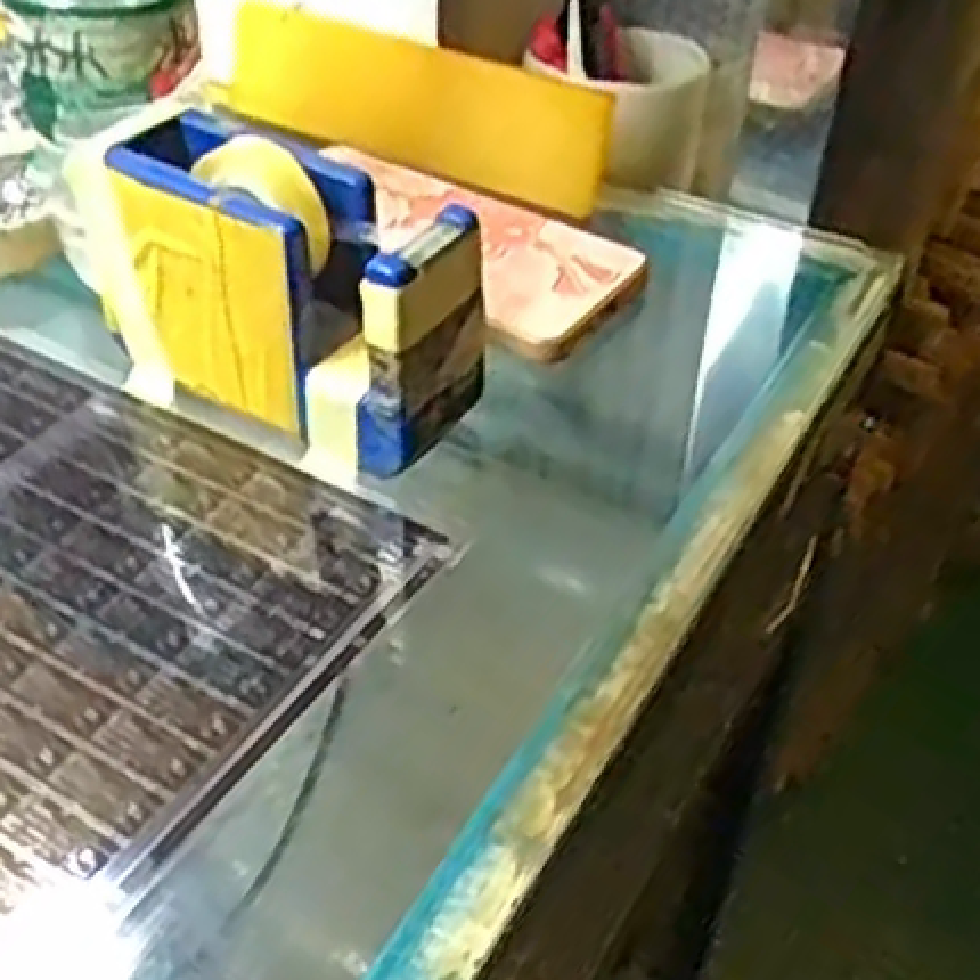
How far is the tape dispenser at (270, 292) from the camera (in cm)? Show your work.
Edge pixels: (110, 227), (486, 371)
Actual span ≈ 13.3 cm
Span in pixels = √((486 − 110)² + (371 − 227)²) = 403 px
Focal length ≈ 1300 px
Depth = focal length × actual span ÷ span in pixels = 1300 × 13.3 ÷ 403 = 42.9 cm
